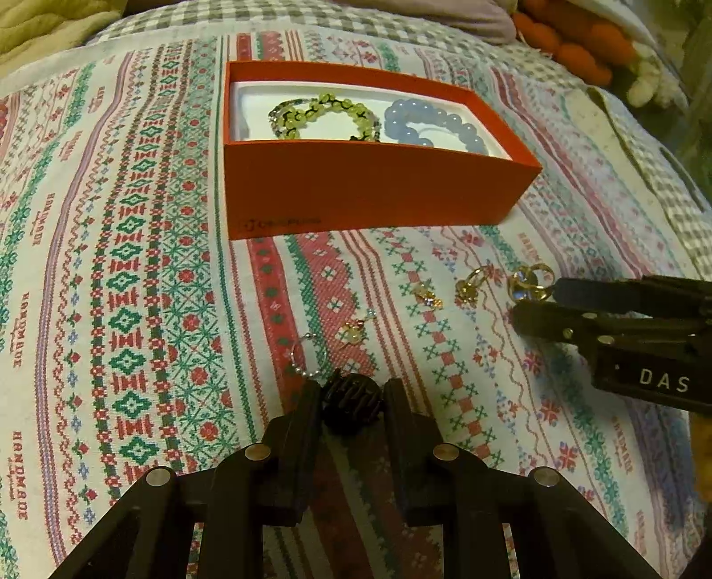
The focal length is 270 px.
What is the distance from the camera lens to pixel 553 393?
0.142 m

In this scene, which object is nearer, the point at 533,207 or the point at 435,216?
the point at 435,216

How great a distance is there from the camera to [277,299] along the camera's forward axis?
13.3 cm

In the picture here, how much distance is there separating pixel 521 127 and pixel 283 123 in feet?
0.959

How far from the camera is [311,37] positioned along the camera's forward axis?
0.238m

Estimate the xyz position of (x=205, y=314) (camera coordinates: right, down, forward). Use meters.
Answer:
(-0.063, 0.007, 0.121)

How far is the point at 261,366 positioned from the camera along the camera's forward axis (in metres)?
0.117

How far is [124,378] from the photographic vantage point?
0.319 feet

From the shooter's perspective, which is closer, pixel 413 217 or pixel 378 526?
pixel 378 526

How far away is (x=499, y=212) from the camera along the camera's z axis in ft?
0.599

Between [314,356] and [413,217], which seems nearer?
[314,356]

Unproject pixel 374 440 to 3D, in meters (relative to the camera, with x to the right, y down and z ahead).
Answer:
(0.008, 0.055, 0.113)

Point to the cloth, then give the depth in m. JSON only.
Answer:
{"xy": [134, 312], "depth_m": 0.111}

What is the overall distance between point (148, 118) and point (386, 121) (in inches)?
6.82

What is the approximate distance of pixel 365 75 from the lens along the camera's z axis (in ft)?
0.523

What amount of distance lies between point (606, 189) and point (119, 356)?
0.486 metres

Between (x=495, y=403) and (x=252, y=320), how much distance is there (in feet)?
0.384

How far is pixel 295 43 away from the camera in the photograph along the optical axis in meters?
0.230

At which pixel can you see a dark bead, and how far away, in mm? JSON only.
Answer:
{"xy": [352, 403], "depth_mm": 110}
